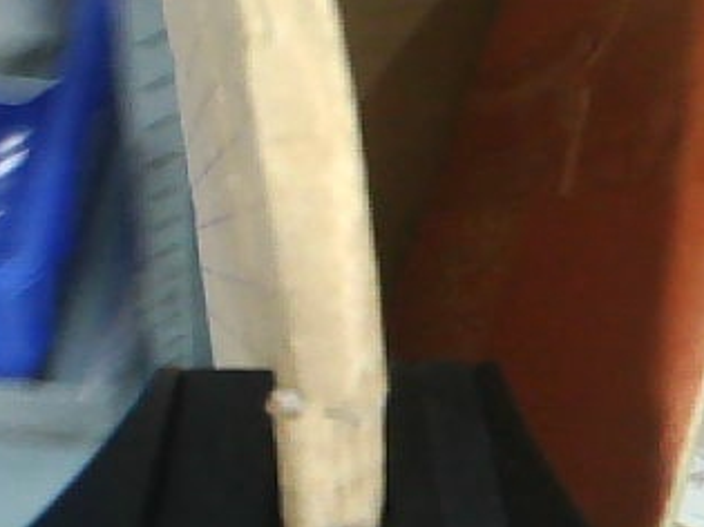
Looking at this photo, would you say the point at (544, 99) is nearer to the camera than the point at (246, 112)?
no

Estimate the camera's range to the brown box at (249, 65). In cm, please. Reply in plain English.
The depth is 9.4 centimeters.

What's the straight distance from the point at (544, 99) over to the brown box at (249, 65), in cm? Reply in plain English.
That's roughly 17.5 centimeters.

Distance of the point at (530, 362) from the lens, in cm? Reply in plain English.
Maybe 20.9 centimeters.

Please compute the straight-line distance between the point at (269, 293) and the point at (530, 362). In cm, please. Reply in plain English.
About 11.8 centimeters, straight-line.

What's the depth to the point at (269, 293), in cm? Reply in plain English.
Looks like 10.0 centimeters.

distance from camera to the point at (488, 278), in cm? Reply in plain English.
Around 25.3 centimeters.

